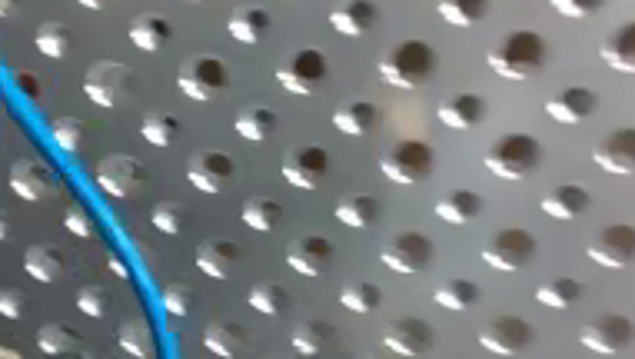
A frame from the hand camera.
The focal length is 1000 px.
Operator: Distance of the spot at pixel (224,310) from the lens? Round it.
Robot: approximately 22cm
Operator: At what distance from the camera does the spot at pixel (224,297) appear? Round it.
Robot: approximately 22cm
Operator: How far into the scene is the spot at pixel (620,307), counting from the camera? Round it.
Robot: approximately 22cm
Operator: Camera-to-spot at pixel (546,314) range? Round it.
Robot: approximately 22cm
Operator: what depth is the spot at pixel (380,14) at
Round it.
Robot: approximately 20cm
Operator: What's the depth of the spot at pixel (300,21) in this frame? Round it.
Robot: approximately 20cm
